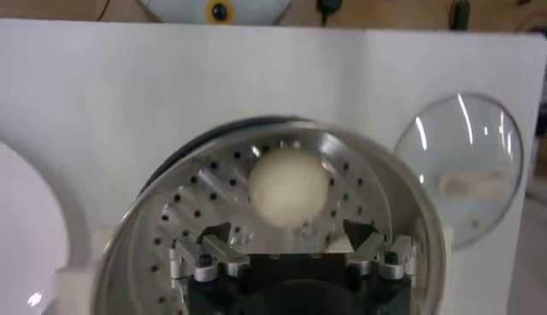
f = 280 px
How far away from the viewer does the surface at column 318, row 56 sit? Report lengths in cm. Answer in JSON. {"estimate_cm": 42.1}
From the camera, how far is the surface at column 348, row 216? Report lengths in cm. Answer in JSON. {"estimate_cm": 31.2}
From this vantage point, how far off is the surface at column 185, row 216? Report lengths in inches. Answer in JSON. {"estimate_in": 10.6}
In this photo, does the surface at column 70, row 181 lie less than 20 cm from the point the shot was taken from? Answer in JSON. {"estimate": false}
